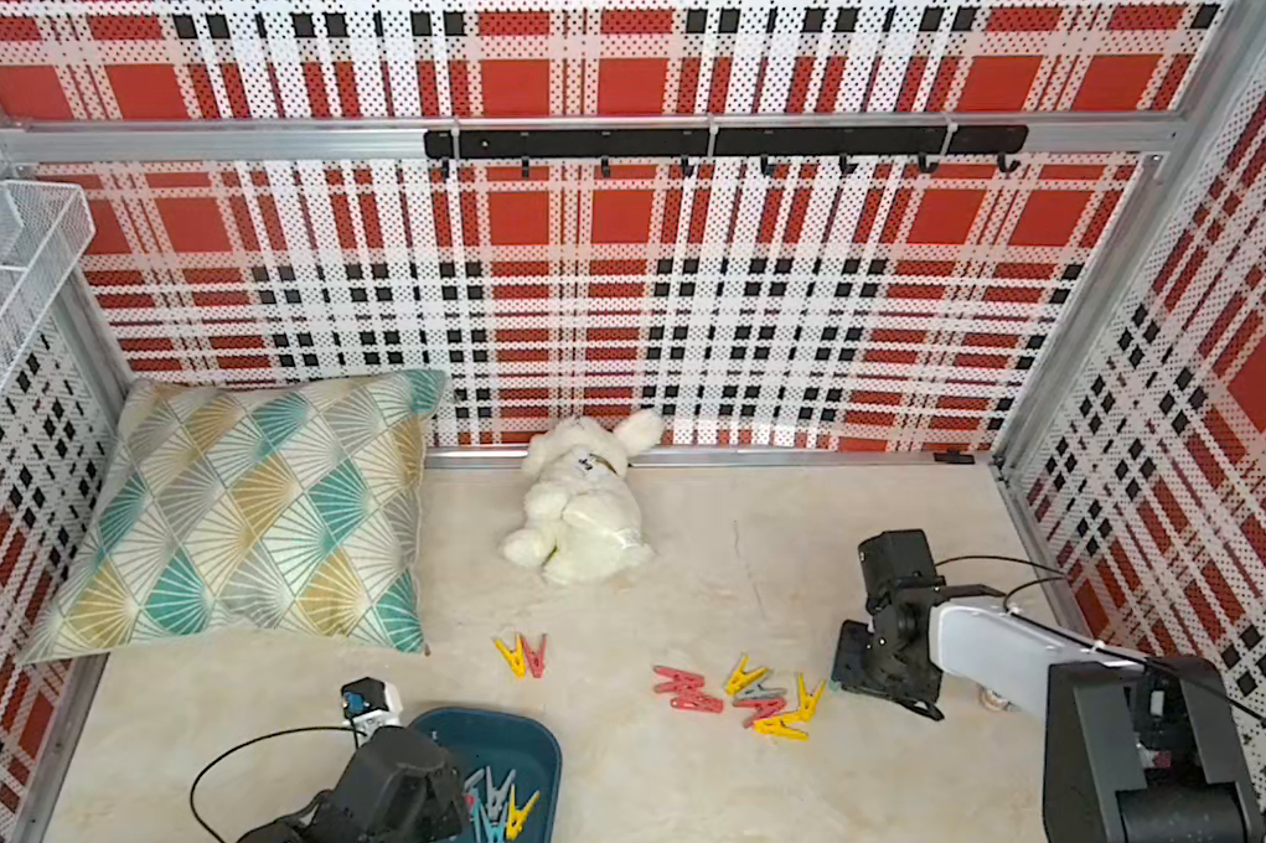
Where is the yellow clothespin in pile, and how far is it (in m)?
(770, 724), 0.971 m
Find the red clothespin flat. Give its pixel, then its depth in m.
(687, 687), 1.005 m
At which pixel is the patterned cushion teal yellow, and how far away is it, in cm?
(268, 506), 95.8 cm
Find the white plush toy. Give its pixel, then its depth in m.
(580, 525), 1.046 m
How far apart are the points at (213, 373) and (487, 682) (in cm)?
55.0
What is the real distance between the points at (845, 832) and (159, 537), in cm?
76.9
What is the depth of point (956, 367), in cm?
118.5
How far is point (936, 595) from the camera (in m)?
0.727
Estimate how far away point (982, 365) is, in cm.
116.8
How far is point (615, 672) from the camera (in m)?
1.015
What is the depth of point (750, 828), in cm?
90.5
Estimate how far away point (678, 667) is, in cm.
103.3
